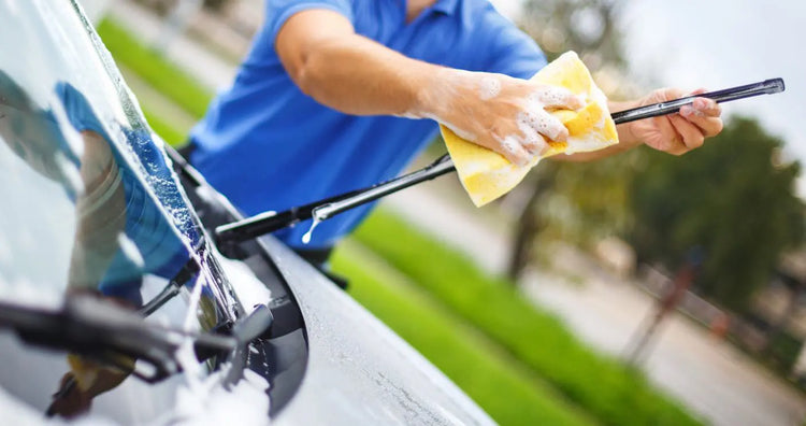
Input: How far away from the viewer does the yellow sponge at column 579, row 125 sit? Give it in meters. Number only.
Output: 1.035
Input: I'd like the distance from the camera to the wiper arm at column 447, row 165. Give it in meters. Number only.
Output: 1.142
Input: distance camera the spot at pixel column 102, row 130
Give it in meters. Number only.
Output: 0.989
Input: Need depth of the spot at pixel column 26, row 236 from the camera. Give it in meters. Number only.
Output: 0.879
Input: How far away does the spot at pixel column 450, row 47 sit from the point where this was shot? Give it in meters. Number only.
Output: 1.334
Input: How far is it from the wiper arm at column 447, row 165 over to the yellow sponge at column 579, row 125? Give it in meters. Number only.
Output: 0.176
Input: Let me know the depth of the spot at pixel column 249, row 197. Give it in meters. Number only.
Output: 1.458
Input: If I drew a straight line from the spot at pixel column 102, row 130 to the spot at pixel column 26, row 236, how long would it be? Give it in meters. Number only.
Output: 0.155
